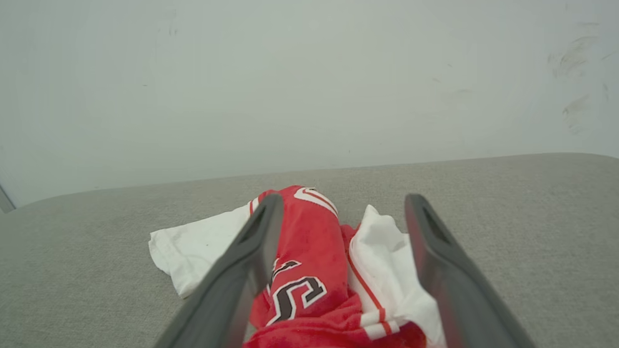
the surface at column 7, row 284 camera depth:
35.2 cm
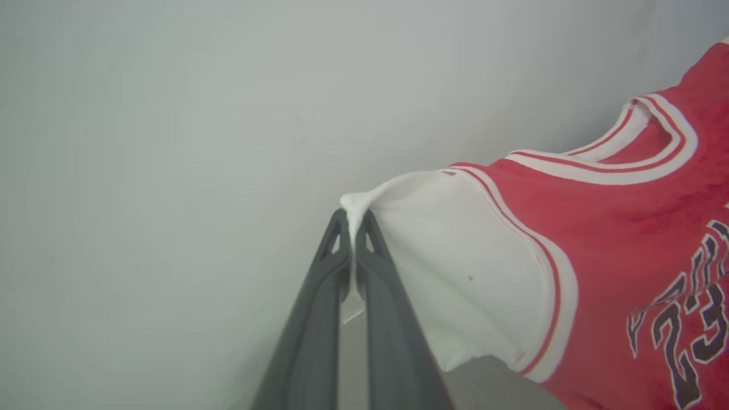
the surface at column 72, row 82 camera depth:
25.2 cm
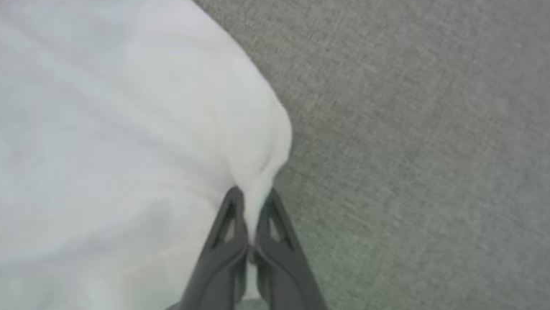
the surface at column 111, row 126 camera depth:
10.5 cm
